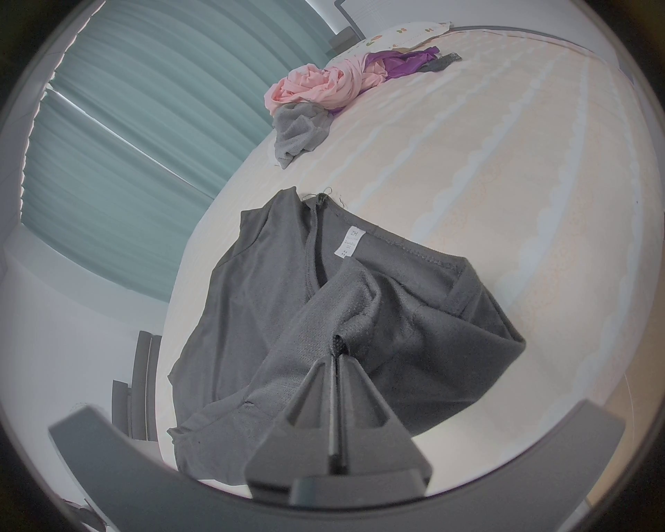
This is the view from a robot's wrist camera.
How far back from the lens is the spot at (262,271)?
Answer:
0.229m
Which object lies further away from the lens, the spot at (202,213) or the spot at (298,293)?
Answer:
The spot at (202,213)
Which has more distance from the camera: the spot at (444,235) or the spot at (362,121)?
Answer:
The spot at (362,121)
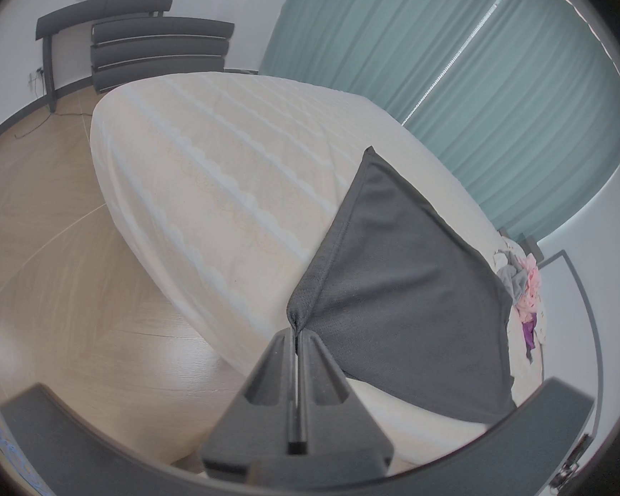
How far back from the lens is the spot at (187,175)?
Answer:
0.157m
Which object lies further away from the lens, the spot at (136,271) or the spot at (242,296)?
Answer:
The spot at (136,271)
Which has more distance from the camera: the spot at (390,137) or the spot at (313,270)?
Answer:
The spot at (390,137)
